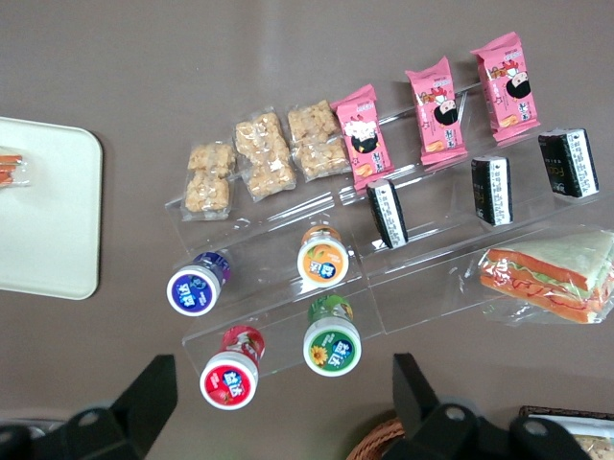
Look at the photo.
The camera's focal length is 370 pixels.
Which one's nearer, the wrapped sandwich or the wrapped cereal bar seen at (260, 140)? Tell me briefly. The wrapped sandwich is closest.
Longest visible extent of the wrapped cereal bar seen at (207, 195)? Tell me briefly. 110 mm, roughly.
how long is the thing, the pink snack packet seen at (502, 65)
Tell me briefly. I'd guess 118 mm.
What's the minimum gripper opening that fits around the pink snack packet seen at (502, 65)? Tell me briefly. It measures about 50 mm.
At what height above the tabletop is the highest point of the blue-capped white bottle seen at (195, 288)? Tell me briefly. It reaches 172 mm.
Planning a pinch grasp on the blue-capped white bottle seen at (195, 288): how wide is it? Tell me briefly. I'd say 50 mm.
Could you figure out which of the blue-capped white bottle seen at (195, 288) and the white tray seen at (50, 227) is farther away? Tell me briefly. I'd go with the white tray.
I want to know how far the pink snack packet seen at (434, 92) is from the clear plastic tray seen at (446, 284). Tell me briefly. It's about 287 mm.
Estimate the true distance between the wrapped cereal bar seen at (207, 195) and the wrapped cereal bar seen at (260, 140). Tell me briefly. 104 mm
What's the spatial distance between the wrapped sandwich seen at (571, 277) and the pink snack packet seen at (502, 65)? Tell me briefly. ~279 mm
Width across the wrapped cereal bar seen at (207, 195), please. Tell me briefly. About 63 mm across.
